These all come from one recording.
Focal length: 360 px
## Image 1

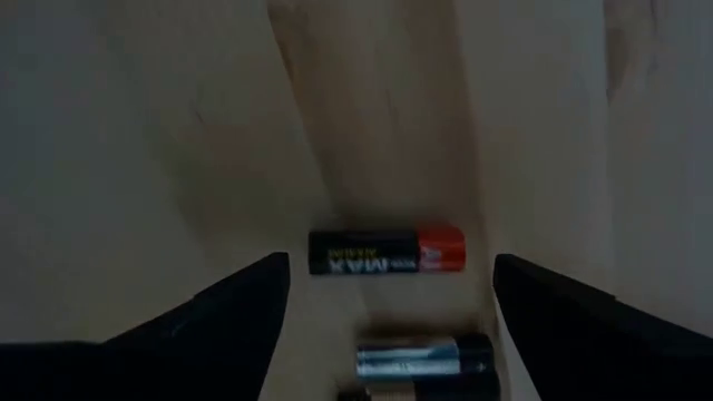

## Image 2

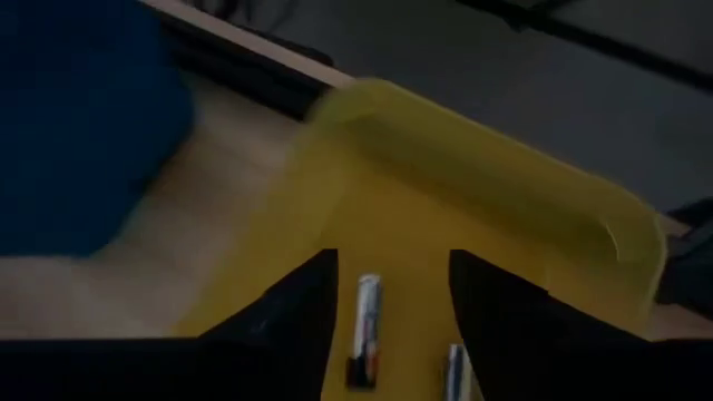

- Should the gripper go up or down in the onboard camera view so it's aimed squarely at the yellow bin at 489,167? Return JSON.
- {"result": "up"}
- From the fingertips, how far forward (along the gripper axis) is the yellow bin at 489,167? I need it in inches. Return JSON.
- {"result_in": 1.9}
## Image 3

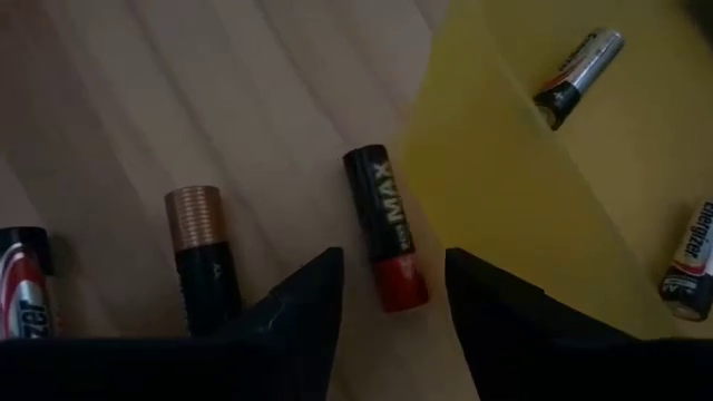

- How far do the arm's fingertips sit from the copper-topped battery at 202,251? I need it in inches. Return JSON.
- {"result_in": 2.1}
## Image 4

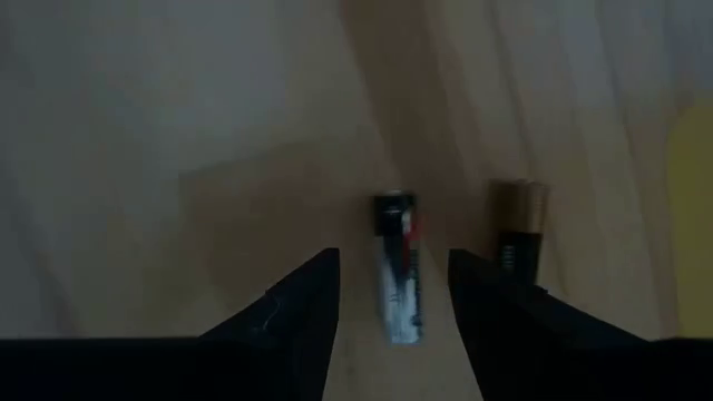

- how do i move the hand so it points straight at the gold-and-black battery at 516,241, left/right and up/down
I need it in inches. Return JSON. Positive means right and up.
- {"right_in": 1.7, "up_in": 0.0}
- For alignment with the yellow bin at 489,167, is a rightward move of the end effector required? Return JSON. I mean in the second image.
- {"result": true}
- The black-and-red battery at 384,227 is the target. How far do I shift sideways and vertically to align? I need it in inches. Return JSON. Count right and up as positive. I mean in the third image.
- {"right_in": -0.1, "up_in": 0.5}
